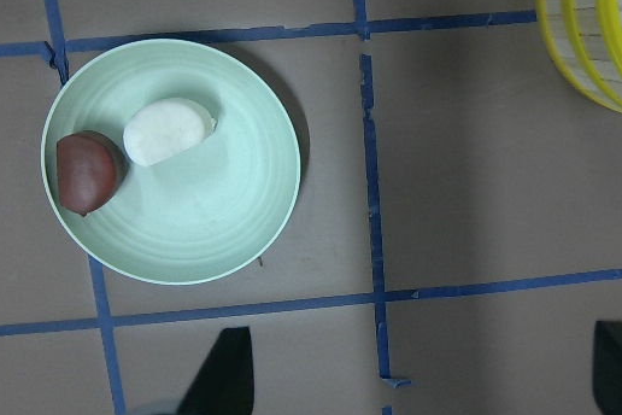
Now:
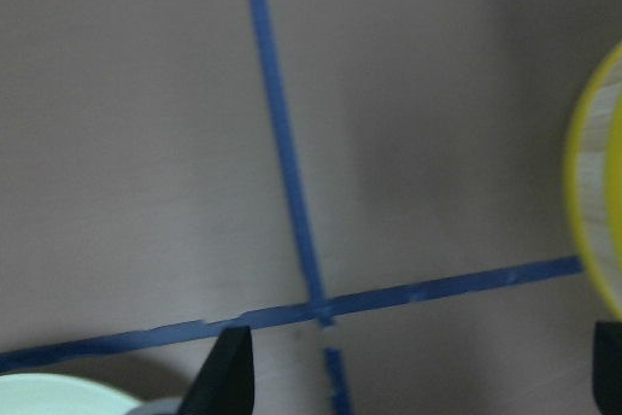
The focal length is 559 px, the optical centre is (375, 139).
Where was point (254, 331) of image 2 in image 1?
[316, 37]
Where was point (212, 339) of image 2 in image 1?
[288, 40]
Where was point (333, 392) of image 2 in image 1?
[365, 83]
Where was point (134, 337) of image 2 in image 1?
[236, 32]
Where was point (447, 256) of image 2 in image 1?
[449, 1]
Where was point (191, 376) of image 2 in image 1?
[273, 63]
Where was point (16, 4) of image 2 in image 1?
out of view
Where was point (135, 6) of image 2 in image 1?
out of view
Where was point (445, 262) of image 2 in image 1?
[447, 5]
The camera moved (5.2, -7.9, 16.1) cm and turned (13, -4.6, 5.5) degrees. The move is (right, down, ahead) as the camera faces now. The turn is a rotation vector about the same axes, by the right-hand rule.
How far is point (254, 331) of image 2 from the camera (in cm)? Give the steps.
Match in image 1: (316, 37)
Lens distortion: small
Without the rotation = (316, 37) rotated by (-13, 4.6, -5.5) degrees = (358, 169)
Disparity in y = 169 − 331 = -162 px
Pixels from centre = 169 − 139 = 30 px
Depth = (focal length × move down − pixels from centre × move ahead) ÷ disparity = (559 × (-7.9) − 30 × 16.1) ÷ (-162) = (-4416.1 − 483) ÷ (-162) = -4899.1 ÷ (-162) = 30.2 cm
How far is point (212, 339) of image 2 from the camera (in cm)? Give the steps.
Match in image 1: (288, 40)
Lens distortion: small
Without the rotation = (288, 40) rotated by (-13, 4.6, -5.5) degrees = (332, 175)
Disparity in y = 175 − 339 = -164 px
Pixels from centre = 175 − 139 = 36 px
Depth = (focal length × move down − pixels from centre × move ahead) ÷ disparity = (559 × (-7.9) − 36 × 16.1) ÷ (-164) = (-4416.1 − 579.6) ÷ (-164) = -4995.7 ÷ (-164) = 30.5 cm
